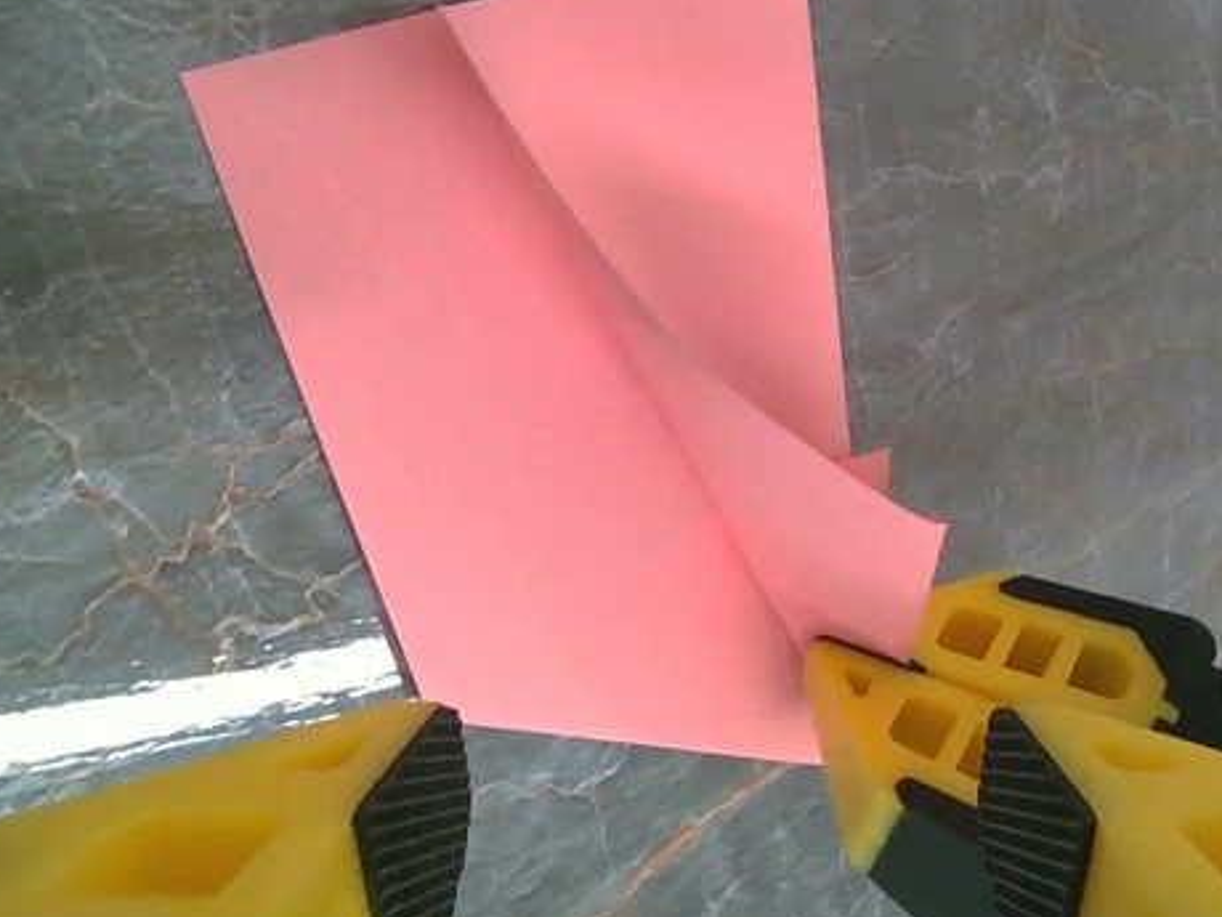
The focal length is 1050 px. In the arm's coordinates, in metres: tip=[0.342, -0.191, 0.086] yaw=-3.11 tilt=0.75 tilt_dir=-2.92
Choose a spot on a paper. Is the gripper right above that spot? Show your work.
Paper: pixel (529, 211)
Where the gripper would land: (366, 491)
Offset right in the image ≈ 0.029 m
Offset up in the image ≈ 0.036 m
Image right, in the arm's axes = (cos(yaw), sin(yaw)) = (cos(-3.11), sin(-3.11)) = (-1.000, -0.032)
Image up, in the arm's axes = (-sin(yaw), cos(yaw)) = (0.032, -1.000)
Move = offset right × image right + offset up × image up = 0.029 × (-1.000, -0.032) + 0.036 × (0.032, -1.000) = (-0.028, -0.037) m
Goal = tip + move = (0.342, -0.191) + (-0.028, -0.037) = (0.314, -0.228) m
Distance to move = √((-0.028)² + (-0.037)²) = 0.046 m
Lined up (within 0.02 m)? 0.046 ≥ 0.02, so no
